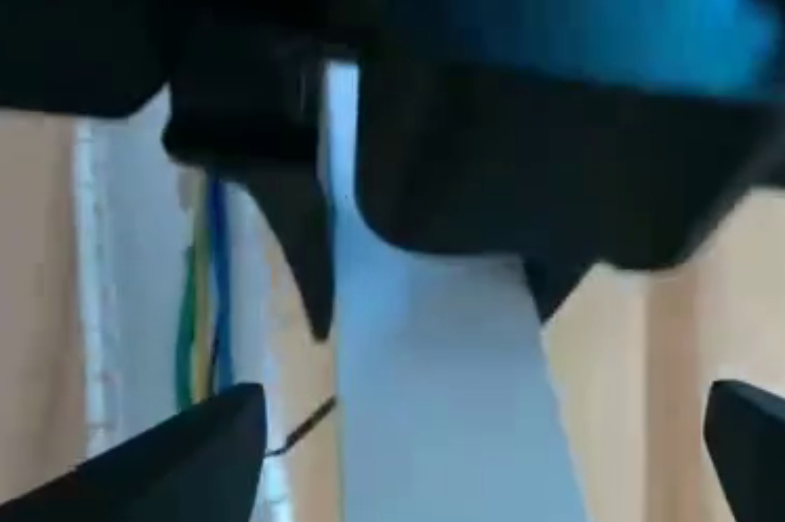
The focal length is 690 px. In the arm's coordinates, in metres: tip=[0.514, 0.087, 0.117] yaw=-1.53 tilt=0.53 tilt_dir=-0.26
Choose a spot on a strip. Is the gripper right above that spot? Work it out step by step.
Strip: at (438, 506)
Spot straight below the gripper: (474, 420)
Offset right in the image ≈ -0.009 m
Offset up in the image ≈ -0.016 m
Image right, in the arm's axes = (cos(yaw), sin(yaw)) = (cos(-1.53), sin(-1.53)) = (0.041, -0.999)
Image up, in the arm's axes = (-sin(yaw), cos(yaw)) = (0.999, 0.041)
Move = offset right × image right + offset up × image up = -0.009 × (0.041, -0.999) + (-0.016) × (0.999, 0.041) = (-0.016, 0.008) m
Target = tip + move = (0.514, 0.087) + (-0.016, 0.008) = (0.498, 0.095) m
Length of the move = √((-0.016)² + 0.008²) = 0.018 m
Lined up (within 0.02 m)? 0.018 < 0.02, so yes
